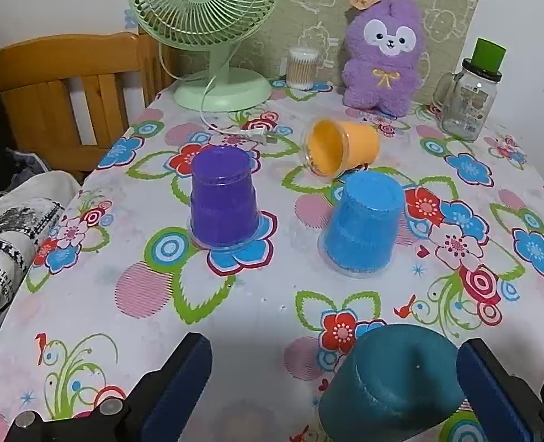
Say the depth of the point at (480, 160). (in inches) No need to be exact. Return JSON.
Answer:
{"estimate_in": 19}
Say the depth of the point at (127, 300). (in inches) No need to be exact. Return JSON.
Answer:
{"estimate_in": 11}
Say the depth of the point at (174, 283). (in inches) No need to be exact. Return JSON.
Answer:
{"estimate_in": 12}
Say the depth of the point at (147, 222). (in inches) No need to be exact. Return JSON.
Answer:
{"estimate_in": 14}
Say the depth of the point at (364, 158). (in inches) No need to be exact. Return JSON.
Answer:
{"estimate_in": 16}
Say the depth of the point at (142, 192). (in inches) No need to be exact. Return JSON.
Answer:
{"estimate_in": 15}
